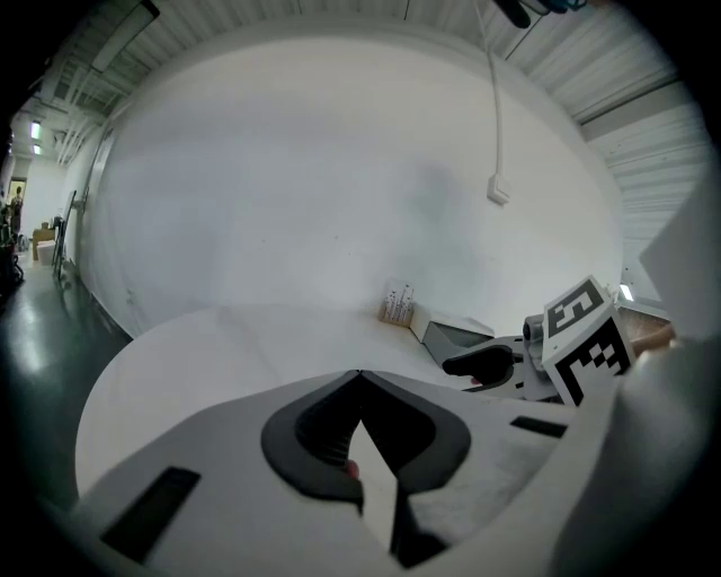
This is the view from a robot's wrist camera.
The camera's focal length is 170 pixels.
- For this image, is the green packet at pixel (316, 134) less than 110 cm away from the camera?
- green packet not found
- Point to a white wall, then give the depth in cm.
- (282, 169), 47.3 cm
